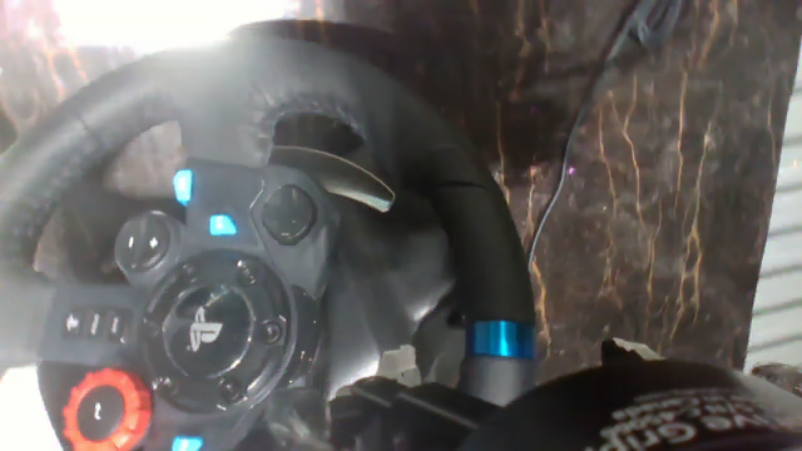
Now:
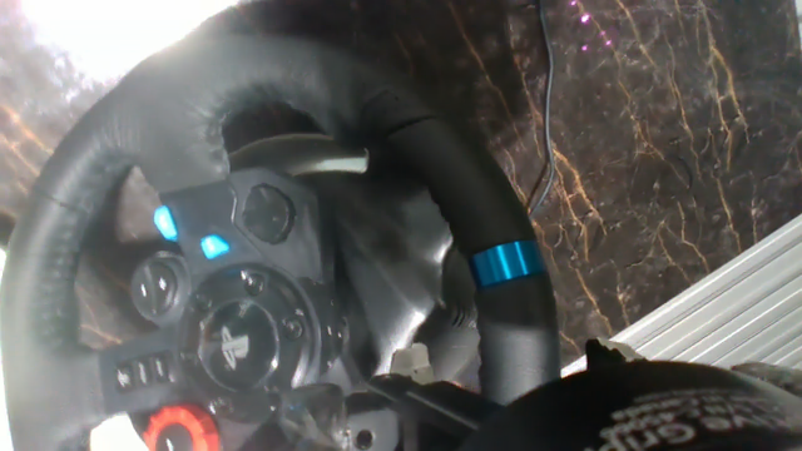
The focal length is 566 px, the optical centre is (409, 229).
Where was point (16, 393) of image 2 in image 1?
out of view
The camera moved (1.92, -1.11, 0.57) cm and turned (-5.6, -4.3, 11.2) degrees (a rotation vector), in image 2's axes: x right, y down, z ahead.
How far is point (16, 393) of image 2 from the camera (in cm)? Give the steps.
Same point in image 1: out of view, so can't triangulate
Estimated depth ~ 27.1 cm
